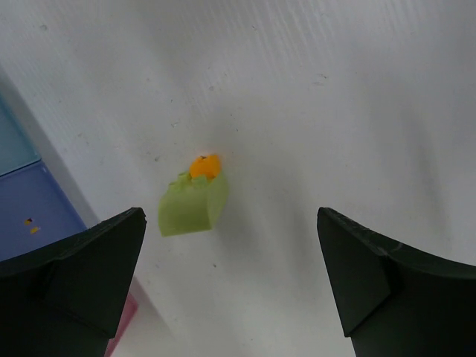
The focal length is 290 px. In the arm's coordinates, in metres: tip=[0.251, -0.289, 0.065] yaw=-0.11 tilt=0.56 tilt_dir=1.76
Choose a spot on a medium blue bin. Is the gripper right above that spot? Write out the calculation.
Medium blue bin: pixel (39, 216)
Where the gripper would land: (245, 181)
Gap right in the image ≈ -0.138 m
Gap up in the image ≈ -0.021 m
Image right, in the arm's axes = (cos(yaw), sin(yaw)) = (cos(-0.11), sin(-0.11)) = (0.994, -0.110)
Image up, in the arm's axes = (-sin(yaw), cos(yaw)) = (0.110, 0.994)
Move = gap right * image right + gap up * image up = -0.138 * (0.994, -0.110) + (-0.021) * (0.110, 0.994) = (-0.139, -0.006) m
Target = tip + move = (0.251, -0.289) + (-0.139, -0.006) = (0.112, -0.295) m
Length of the move = sqrt((-0.139)^2 + (-0.006)^2) = 0.139 m
Lined up (within 0.02 m)? 0.139 >= 0.02, so no
